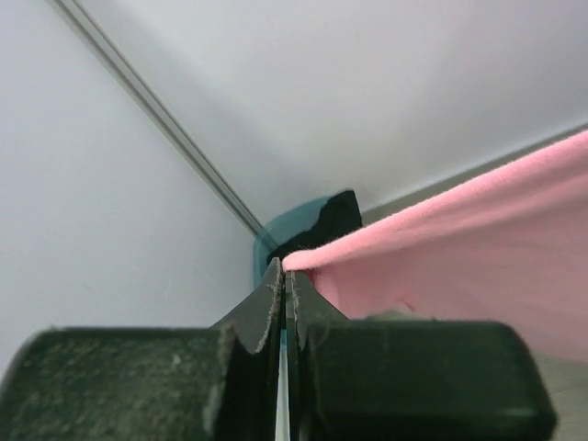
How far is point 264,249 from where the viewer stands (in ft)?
2.85

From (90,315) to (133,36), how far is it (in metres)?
0.47

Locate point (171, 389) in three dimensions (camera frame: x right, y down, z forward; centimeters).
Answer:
(-1.0, 1.4, 3.0)

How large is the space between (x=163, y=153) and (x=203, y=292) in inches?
10.59

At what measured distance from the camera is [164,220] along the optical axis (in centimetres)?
60.2

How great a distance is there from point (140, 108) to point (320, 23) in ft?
1.17

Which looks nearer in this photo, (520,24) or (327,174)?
(520,24)

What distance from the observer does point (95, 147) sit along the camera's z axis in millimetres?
522

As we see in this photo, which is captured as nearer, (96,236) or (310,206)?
(96,236)

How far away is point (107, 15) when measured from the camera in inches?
23.31

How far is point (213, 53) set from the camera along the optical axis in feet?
2.09

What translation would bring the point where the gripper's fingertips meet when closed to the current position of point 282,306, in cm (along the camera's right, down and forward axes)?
(0.0, 0.4, -5.2)

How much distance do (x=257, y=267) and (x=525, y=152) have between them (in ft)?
2.09

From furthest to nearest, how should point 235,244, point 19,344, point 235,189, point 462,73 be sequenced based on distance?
point 235,189
point 235,244
point 462,73
point 19,344

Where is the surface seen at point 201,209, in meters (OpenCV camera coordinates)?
(-0.187, -0.027, 0.723)

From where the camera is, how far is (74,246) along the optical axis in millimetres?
432

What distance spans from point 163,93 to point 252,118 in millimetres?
173

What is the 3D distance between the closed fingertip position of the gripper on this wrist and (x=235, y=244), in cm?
65.8

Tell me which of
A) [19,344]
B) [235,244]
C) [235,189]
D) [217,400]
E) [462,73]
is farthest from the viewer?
[235,189]

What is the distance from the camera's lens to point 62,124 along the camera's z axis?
0.48 meters

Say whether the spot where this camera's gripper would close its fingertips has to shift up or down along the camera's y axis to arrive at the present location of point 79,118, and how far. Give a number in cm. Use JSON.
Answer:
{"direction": "up", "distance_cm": 16.9}

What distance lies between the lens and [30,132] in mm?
436

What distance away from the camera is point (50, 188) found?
1.412ft

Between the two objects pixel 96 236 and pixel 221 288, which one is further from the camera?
pixel 221 288

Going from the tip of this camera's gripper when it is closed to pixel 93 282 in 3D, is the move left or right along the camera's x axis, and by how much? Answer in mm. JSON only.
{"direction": "left", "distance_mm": 242}

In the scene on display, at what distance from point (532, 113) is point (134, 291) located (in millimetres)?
816

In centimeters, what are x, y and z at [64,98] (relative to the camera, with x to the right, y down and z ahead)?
(-32.5, -17.5, 50.5)
